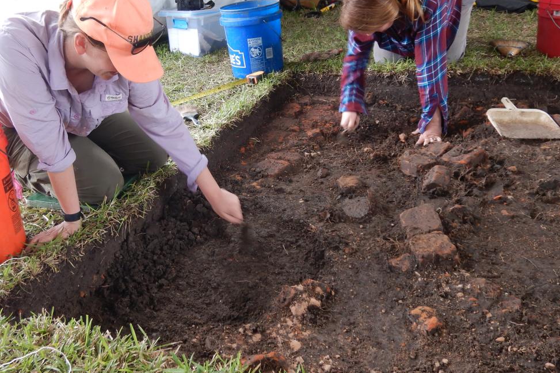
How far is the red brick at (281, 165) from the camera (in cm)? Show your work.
Opposite edges: (256, 170), (300, 156)
Physical size ~ 27.4 cm
Size in pixels = sqrt((300 - 256)**2 + (170 - 156)**2) = 46 px
Focal length ~ 500 px
Distance = focal length * physical size / size in pixels = 500 * 27.4 / 46 = 297.8 cm
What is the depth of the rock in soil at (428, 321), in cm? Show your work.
Opposite edges: (411, 324), (443, 324)
Physical size ~ 10.8 cm
Size in pixels = 443 - 411 = 32 px
Distance = focal length * physical size / size in pixels = 500 * 10.8 / 32 = 168.8 cm
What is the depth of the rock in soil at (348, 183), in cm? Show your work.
Opposite edges: (335, 183), (364, 183)
Physical size ~ 14.4 cm
Size in pixels = 364 - 335 = 29 px
Distance = focal length * physical size / size in pixels = 500 * 14.4 / 29 = 248.3 cm
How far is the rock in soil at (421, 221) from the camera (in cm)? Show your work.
Opposite edges: (400, 224), (439, 215)
Physical size ~ 17.0 cm
Size in pixels = sqrt((439 - 400)**2 + (224 - 215)**2) = 40 px
Distance = focal length * physical size / size in pixels = 500 * 17.0 / 40 = 212.5 cm
